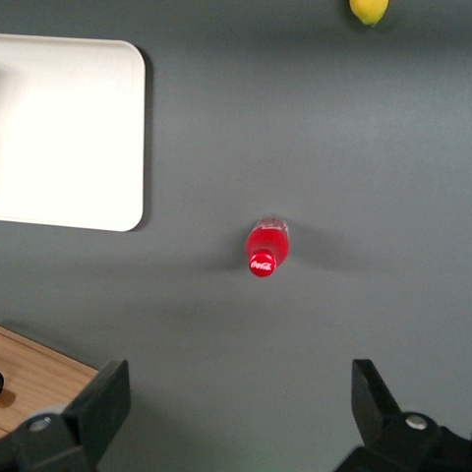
Of the two, the bottle and the tray, the one nearest the camera is the bottle.
The span of the cap from edge to edge is 2.9 cm.
The camera sees the cap at a depth of 40.9 cm.
The direct distance between the bottle at (267, 240) and the tray at (51, 147) works out to 35.8 cm.
